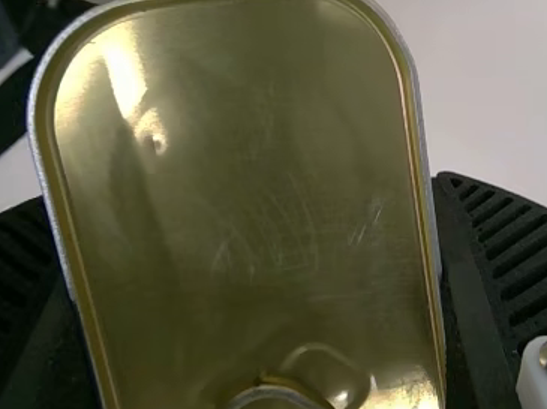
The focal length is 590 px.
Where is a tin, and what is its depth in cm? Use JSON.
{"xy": [219, 134], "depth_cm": 8.5}
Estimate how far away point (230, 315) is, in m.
0.087
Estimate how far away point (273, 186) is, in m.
0.087
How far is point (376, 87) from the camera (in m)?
0.087
